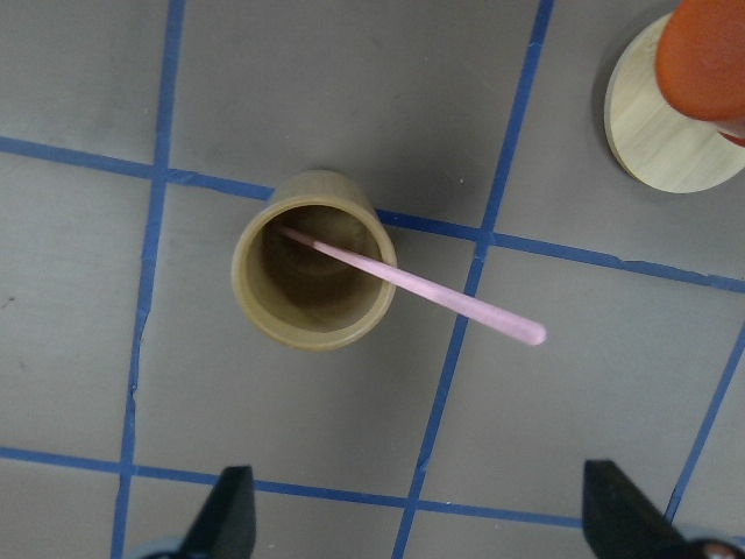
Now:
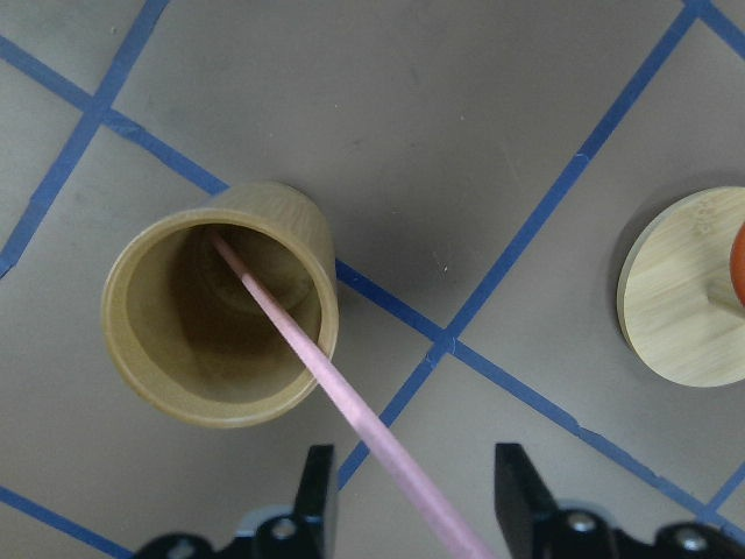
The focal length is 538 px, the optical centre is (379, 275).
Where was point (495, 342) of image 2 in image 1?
[525, 222]
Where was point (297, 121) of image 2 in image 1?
[302, 118]
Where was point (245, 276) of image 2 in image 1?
[315, 243]
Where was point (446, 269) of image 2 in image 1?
[462, 181]
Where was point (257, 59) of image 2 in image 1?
[255, 85]
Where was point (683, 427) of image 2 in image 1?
[712, 228]
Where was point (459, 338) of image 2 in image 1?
[494, 230]
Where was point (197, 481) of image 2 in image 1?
[342, 416]
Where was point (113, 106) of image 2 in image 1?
[169, 166]
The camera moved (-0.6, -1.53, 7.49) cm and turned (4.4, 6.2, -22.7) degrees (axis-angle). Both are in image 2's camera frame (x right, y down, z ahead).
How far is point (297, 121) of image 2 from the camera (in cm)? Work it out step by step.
Same point in image 1: (302, 118)
Lens distortion: small
Without the rotation = (302, 118) rotated by (-4.4, -6.2, 22.7) degrees = (304, 130)
Parallax in y = 130 - 121 = 9 px, too small to triangulate
Depth by eye: about 29.9 cm
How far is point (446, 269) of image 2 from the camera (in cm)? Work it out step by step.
Same point in image 1: (462, 181)
Lens distortion: small
Without the rotation = (462, 181) rotated by (-4.4, -6.2, 22.7) degrees = (425, 250)
Parallax in x = 425 - 446 = -21 px
Pixels from centre = 425 - 379 = 46 px
Depth = (focal length * move right - pixels from centre * move ahead) / parallax = (538 * (-0.6) - 46 * 7.49) / (-21) = (-322.8 - 344.54) / (-21) = -667.34 / (-21) = 31.8 cm
